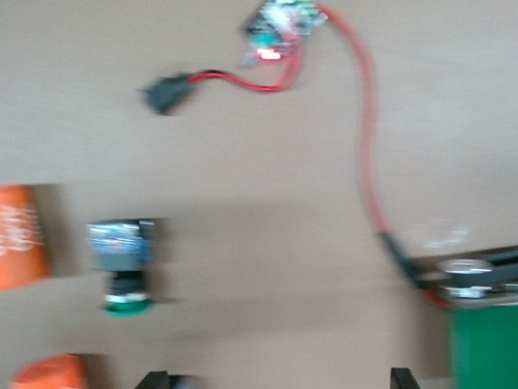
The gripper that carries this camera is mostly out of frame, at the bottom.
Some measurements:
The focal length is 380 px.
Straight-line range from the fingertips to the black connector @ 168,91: 230 millimetres.
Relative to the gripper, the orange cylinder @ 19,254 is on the left.
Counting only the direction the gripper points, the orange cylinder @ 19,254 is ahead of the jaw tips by 133 millimetres.
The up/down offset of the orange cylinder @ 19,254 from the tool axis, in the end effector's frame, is 37 millimetres up.
